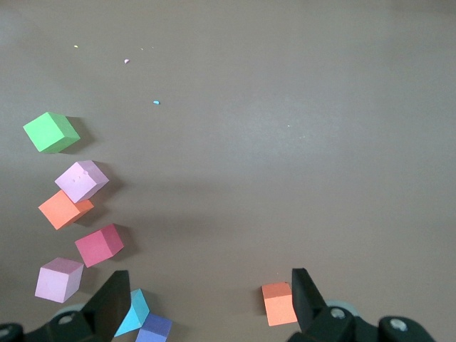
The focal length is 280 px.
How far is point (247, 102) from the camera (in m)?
0.592
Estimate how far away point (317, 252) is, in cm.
61.3
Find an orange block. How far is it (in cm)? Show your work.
Pixel: (59, 209)
Edge pixels: (56, 194), (75, 219)
Size in pixels = √((75 - 56)² + (219 - 194)²) = 31 px
Actual size ≈ 6.4 cm
Distance = focal length · actual size / size in pixels = 280 · 6.4 / 31 = 57.8 cm
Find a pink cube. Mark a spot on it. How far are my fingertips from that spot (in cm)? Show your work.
Where the fingertips would meet: pixel (211, 272), depth ≈ 16.4 cm
Pink cube: pixel (100, 245), depth ≈ 55.5 cm
Ahead = object depth - fingertip depth = 55.5 - 16.4 = 39.1 cm
Right of the fingertips ≈ -25.0 cm
Down from the fingertips ≈ 8.9 cm
Total distance = √(ahead² + right² + down²) = √(39.1² + (-25.0)² + 8.9²) = 47.3 cm
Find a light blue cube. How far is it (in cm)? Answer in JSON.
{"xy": [137, 315], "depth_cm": 57.1}
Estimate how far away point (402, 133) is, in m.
0.594
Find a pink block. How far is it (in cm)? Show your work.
Pixel: (59, 278)
Edge pixels: (54, 300), (63, 259)
Size in pixels = √((63 - 54)² + (300 - 259)²) = 42 px
Actual size ≈ 8.4 cm
Distance = focal length · actual size / size in pixels = 280 · 8.4 / 42 = 56.0 cm
